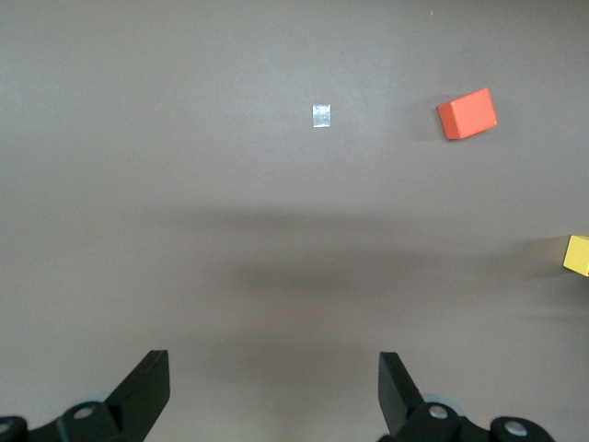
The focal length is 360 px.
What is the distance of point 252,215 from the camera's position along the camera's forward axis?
1.744 ft

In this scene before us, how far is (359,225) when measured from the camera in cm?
53.2

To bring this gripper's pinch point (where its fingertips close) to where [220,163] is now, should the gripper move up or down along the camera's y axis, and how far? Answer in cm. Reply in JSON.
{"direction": "up", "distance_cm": 15.1}

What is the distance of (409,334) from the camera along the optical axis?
1.858 feet

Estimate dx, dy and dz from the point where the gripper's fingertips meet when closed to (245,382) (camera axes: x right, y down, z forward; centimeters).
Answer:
(-7.6, 20.0, 42.7)

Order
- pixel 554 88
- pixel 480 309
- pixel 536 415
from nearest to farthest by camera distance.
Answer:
pixel 554 88 < pixel 480 309 < pixel 536 415

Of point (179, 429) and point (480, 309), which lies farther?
point (179, 429)

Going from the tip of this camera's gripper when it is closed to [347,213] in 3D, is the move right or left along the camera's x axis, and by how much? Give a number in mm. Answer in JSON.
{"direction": "right", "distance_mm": 84}

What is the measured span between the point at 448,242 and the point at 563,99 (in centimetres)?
24.8

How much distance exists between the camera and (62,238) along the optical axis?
1.788 ft

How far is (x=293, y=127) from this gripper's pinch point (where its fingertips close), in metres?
0.394

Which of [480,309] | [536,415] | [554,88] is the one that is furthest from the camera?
[536,415]

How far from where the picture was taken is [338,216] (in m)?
0.529

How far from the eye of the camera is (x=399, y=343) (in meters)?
0.570

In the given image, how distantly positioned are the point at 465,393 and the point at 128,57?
72.9 centimetres

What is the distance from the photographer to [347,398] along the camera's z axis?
593 millimetres

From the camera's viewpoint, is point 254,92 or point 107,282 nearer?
point 254,92

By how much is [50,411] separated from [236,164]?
0.539 m

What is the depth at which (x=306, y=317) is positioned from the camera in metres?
0.564

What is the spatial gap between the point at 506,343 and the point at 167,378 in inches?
22.93

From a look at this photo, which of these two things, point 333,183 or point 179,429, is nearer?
point 333,183

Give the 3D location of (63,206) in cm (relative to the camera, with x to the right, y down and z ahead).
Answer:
(-35.4, -2.8, 53.4)

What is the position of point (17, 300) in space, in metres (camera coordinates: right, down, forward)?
(-0.449, 0.122, 0.568)

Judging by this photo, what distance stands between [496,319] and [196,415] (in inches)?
20.50

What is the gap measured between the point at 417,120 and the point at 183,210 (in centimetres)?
36.2

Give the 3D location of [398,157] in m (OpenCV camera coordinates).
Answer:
(0.145, -0.097, 0.509)

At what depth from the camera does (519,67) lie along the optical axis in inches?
18.92
